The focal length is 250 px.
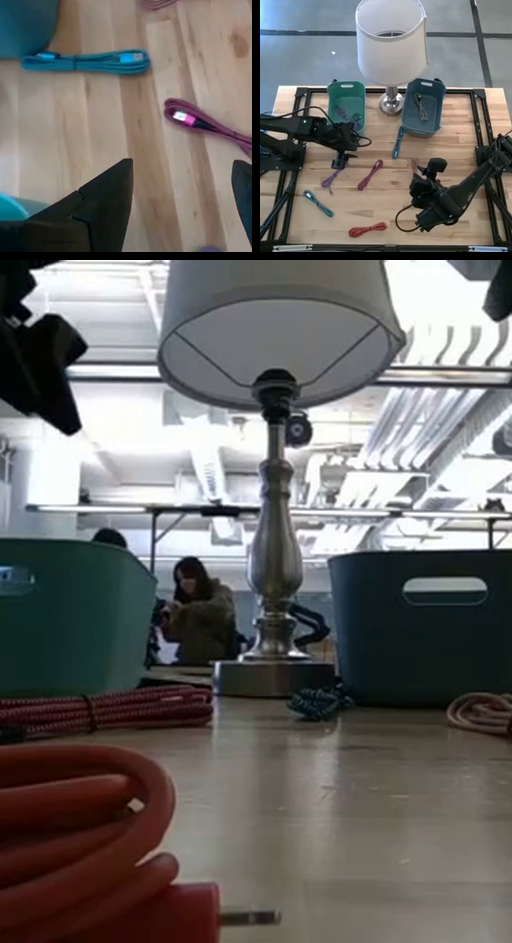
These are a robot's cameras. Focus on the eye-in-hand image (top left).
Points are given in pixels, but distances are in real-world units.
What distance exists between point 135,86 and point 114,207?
0.244 m

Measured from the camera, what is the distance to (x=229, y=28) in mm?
303

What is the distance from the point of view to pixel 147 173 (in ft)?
0.910

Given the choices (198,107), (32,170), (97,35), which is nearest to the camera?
(198,107)

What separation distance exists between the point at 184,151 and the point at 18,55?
0.802 feet

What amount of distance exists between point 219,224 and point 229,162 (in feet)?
0.211

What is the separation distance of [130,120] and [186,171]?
3.49 inches

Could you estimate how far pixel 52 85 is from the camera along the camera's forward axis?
13.40 inches

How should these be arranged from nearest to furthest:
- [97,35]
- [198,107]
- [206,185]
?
[206,185] < [198,107] < [97,35]

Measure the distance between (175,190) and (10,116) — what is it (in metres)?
0.228

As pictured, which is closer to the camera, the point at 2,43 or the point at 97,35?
the point at 2,43

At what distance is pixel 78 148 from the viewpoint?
0.306m

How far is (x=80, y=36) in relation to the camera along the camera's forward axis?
0.353 metres

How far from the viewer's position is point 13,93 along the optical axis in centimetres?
35.0

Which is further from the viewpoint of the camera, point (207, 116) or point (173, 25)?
point (173, 25)

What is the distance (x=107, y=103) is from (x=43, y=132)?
3.36 inches

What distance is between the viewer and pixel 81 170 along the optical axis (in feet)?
0.976

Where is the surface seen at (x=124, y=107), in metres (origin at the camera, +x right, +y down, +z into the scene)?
(-0.001, -0.022, 0.307)

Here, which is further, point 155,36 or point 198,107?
point 155,36

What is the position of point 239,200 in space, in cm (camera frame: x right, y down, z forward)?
(4.4, 2.9, 9.2)

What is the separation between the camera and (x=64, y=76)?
34.0cm

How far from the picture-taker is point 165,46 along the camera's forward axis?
0.317 m

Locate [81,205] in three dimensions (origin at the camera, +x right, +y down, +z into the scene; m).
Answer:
(-0.011, 0.021, 0.068)
